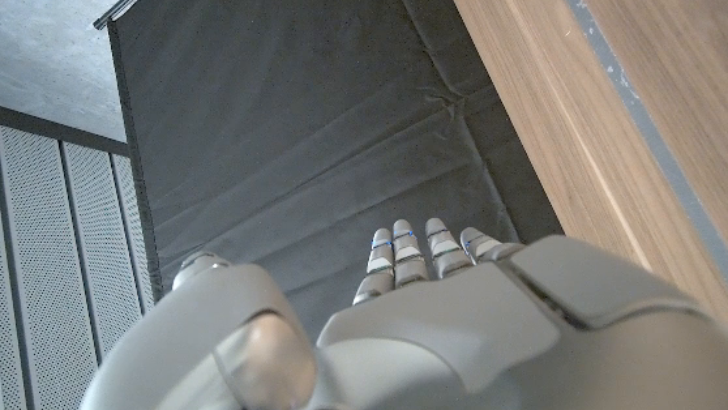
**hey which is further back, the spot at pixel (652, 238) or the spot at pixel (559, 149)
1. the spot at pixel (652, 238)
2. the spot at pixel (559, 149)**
2.

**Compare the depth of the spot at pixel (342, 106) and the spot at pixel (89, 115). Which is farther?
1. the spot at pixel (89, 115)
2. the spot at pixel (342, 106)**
1.

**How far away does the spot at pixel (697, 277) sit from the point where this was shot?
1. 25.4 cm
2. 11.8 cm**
1.

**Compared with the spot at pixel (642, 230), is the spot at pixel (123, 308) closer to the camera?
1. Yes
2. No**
2.

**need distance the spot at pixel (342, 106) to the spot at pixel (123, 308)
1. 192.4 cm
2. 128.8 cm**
2.

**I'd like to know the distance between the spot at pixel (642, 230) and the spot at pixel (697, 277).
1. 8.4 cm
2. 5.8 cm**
2.

